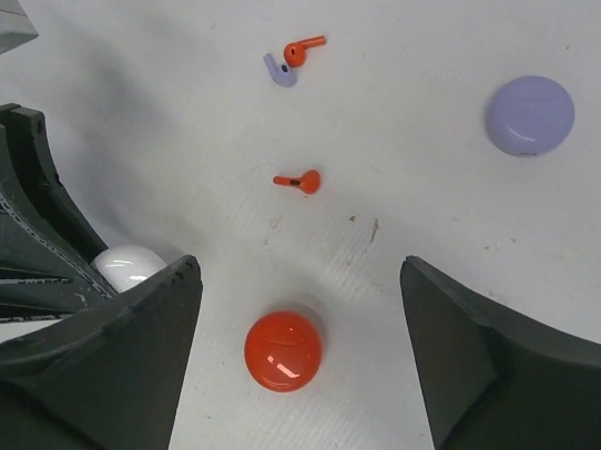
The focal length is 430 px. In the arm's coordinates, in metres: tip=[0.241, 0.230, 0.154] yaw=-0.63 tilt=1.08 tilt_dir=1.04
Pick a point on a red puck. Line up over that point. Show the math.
Red puck: pixel (283, 353)
Spot straight below the gripper: (343, 280)
Error right in the picture ≈ -0.036 m
Error up in the picture ≈ -0.045 m
Picture right, in the arm's axes = (cos(yaw), sin(yaw)) = (cos(-0.63), sin(-0.63)) = (0.808, -0.589)
Picture up, in the arm's axes = (-sin(yaw), cos(yaw)) = (0.589, 0.808)
Move = error right × picture right + error up × picture up = -0.036 × (0.808, -0.589) + (-0.045) × (0.589, 0.808) = (-0.056, -0.015) m
New position = tip + move = (0.241, 0.230) + (-0.056, -0.015) = (0.185, 0.215) m
Length of the move = √((-0.056)² + (-0.015)²) = 0.058 m
Lined up to begin with (within 0.02 m)? 0.058 ≥ 0.02, so no
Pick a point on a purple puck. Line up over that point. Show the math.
Purple puck: pixel (531, 114)
Spot straight below the gripper: (343, 280)
Error right in the picture ≈ 0.118 m
Error up in the picture ≈ 0.097 m
Picture right, in the arm's axes = (cos(yaw), sin(yaw)) = (cos(-0.63), sin(-0.63)) = (0.808, -0.589)
Picture up, in the arm's axes = (-sin(yaw), cos(yaw)) = (0.589, 0.808)
Move = error right × picture right + error up × picture up = 0.118 × (0.808, -0.589) + 0.097 × (0.589, 0.808) = (0.152, 0.009) m
New position = tip + move = (0.241, 0.230) + (0.152, 0.009) = (0.393, 0.239) m
Length of the move = √(0.152² + 0.009²) = 0.152 m
Lined up to begin with (within 0.02 m)? 0.152 ≥ 0.02, so no
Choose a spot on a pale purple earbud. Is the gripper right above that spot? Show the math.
Pale purple earbud: pixel (278, 70)
Spot straight below the gripper: (343, 280)
Error right in the picture ≈ -0.042 m
Error up in the picture ≈ 0.145 m
Picture right, in the arm's axes = (cos(yaw), sin(yaw)) = (cos(-0.63), sin(-0.63)) = (0.808, -0.589)
Picture up, in the arm's axes = (-sin(yaw), cos(yaw)) = (0.589, 0.808)
Move = error right × picture right + error up × picture up = -0.042 × (0.808, -0.589) + 0.145 × (0.589, 0.808) = (0.051, 0.142) m
New position = tip + move = (0.241, 0.230) + (0.051, 0.142) = (0.292, 0.372) m
Length of the move = √(0.051² + 0.142²) = 0.151 m
Lined up (within 0.02 m)? 0.151 ≥ 0.02, so no
